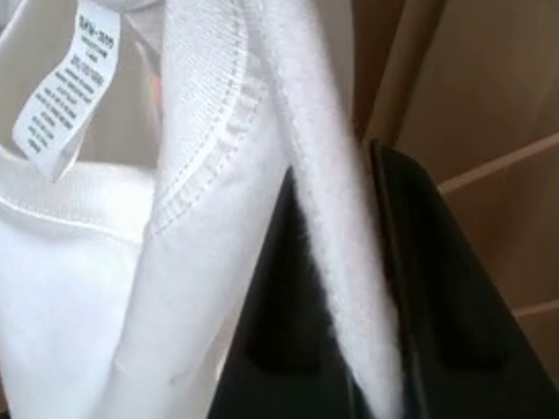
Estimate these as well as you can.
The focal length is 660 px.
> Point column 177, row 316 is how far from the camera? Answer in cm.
15.5 cm
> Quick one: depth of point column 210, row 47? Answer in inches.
5.3 in
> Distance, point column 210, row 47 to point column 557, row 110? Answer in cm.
55.0 cm
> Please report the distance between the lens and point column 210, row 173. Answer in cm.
13.9 cm
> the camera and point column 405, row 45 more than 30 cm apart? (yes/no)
yes
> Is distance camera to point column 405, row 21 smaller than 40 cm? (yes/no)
no
